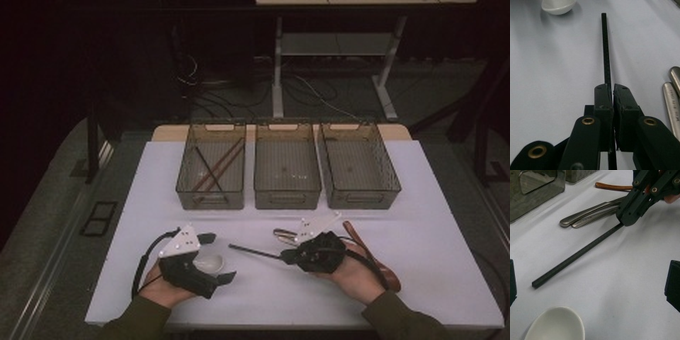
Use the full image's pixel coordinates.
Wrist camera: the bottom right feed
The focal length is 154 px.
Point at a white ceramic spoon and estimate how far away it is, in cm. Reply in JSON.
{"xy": [555, 325], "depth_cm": 12.1}
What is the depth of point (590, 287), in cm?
16.2
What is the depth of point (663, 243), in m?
0.22
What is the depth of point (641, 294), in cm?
16.3
